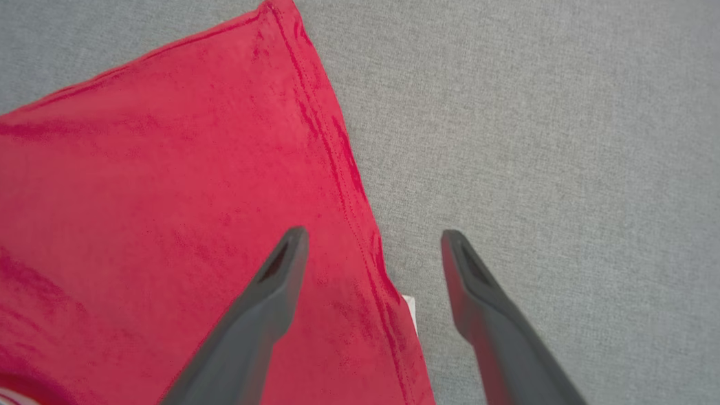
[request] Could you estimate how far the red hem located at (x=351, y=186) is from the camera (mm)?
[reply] Depth: 210 millimeters.
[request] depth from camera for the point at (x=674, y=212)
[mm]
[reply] About 225 millimeters from the camera.
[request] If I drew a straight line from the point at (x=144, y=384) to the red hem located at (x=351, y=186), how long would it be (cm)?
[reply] Close to 17 centimeters.
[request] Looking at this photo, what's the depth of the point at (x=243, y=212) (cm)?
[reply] The camera is 21 centimeters from the point at (x=243, y=212).
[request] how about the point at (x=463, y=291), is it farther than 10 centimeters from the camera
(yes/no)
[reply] no
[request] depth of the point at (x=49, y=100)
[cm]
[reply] I'd say 22 centimeters.
